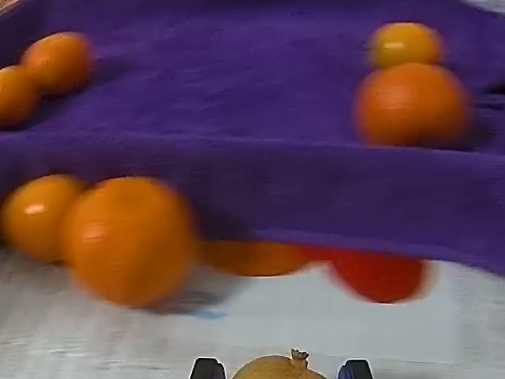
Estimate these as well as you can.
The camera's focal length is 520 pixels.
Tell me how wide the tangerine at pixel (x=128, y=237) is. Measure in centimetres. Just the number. 4.3
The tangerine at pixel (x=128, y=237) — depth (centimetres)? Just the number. 14.9
